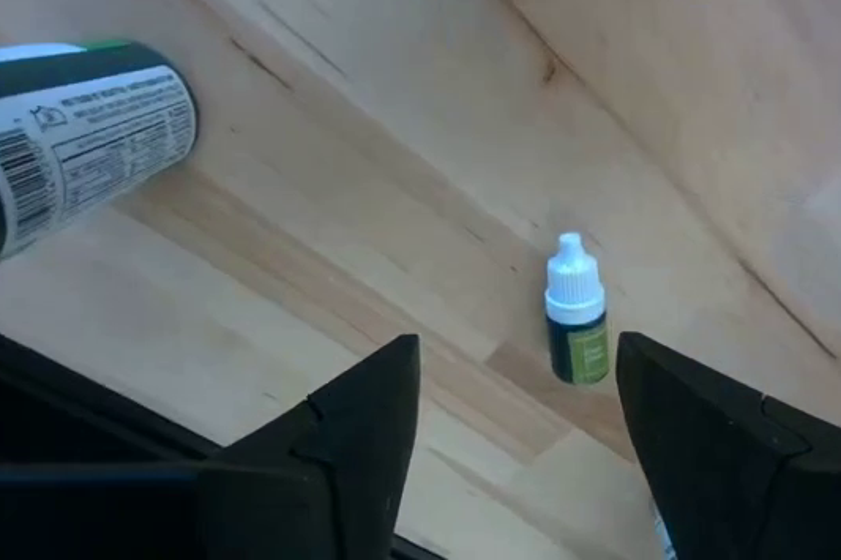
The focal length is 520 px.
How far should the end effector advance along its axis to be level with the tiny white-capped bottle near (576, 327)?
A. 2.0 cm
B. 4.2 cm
B.
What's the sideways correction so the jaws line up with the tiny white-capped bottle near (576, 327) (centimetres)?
1.8 cm right
